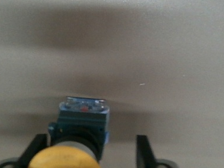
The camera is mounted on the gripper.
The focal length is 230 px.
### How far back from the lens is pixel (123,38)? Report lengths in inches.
6.6in

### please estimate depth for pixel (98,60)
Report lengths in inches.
6.8in

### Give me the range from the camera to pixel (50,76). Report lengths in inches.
6.9in

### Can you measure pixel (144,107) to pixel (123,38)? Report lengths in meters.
0.058m

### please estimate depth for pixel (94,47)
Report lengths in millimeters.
168mm

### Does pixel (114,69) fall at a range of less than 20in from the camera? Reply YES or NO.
YES

